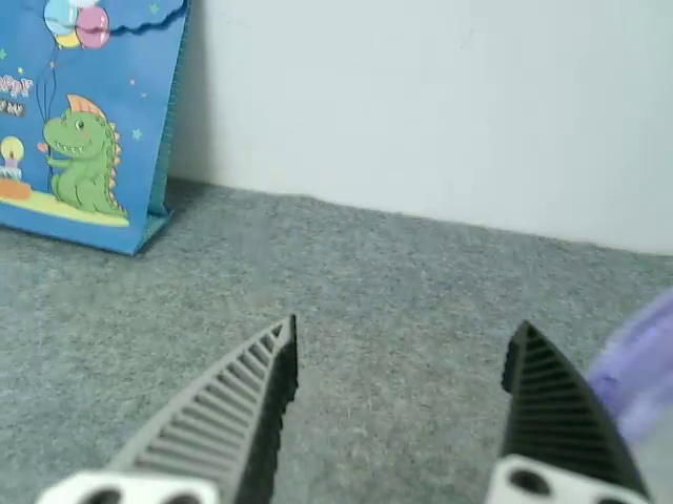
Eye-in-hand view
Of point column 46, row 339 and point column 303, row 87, point column 46, row 339 is lower.
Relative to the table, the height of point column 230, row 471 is 217 mm.
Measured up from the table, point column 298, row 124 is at 85 mm.
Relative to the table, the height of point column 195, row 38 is 156 mm.
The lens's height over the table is 295 mm.
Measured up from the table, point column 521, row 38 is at 194 mm.
